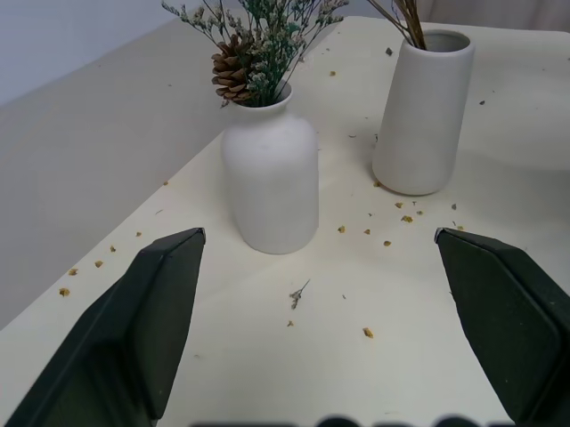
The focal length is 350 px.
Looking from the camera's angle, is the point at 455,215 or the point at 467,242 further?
the point at 455,215

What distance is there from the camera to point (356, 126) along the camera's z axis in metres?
0.45

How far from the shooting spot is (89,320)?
0.06 m

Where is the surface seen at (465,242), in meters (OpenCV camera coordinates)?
(0.046, 0.007, 0.088)

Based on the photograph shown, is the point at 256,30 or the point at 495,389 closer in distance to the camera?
the point at 495,389

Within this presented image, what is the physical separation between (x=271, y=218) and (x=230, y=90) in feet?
0.34

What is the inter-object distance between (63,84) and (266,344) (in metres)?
0.59

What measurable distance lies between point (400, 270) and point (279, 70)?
186 millimetres

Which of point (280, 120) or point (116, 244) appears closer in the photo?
point (280, 120)

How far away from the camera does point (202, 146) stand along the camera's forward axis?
44.7cm

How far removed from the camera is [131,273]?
7.2 cm

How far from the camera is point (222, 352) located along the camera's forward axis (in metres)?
0.26

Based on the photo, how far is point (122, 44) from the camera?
70.9cm

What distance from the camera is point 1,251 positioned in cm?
34.6

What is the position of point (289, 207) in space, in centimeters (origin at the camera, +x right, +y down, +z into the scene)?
(0.3, -0.6, 27.6)

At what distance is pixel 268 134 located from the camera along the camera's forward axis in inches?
9.48

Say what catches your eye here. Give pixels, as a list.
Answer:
- table (427,357)

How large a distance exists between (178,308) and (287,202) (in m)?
0.19
